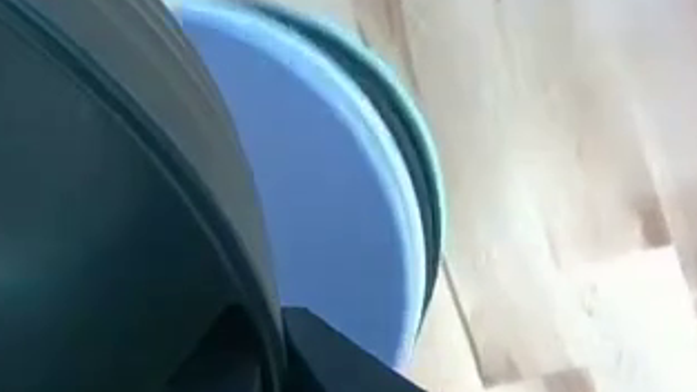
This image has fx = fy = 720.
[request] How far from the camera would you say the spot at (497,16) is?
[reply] 30.7 centimeters
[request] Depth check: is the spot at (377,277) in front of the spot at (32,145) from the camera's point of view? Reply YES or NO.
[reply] NO
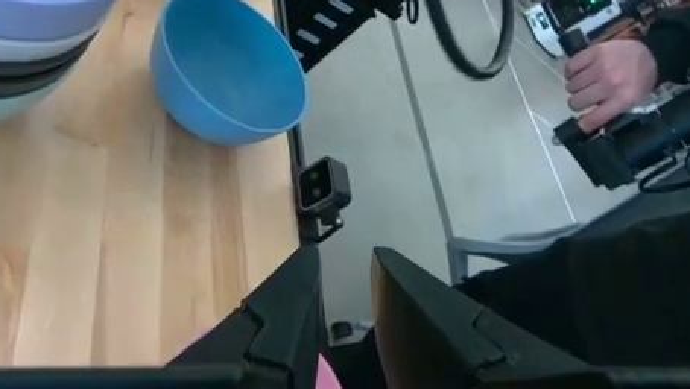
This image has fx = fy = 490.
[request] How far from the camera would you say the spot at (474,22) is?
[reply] 398.0 centimeters
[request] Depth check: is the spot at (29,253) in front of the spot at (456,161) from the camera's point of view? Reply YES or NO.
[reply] YES
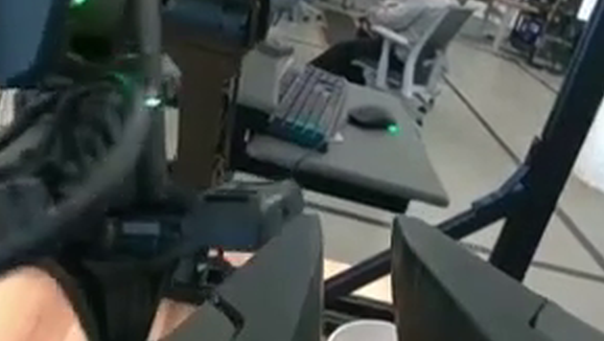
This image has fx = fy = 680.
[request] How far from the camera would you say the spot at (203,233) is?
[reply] 28.0 centimeters
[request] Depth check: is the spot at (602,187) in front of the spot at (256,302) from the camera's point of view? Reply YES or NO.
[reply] NO
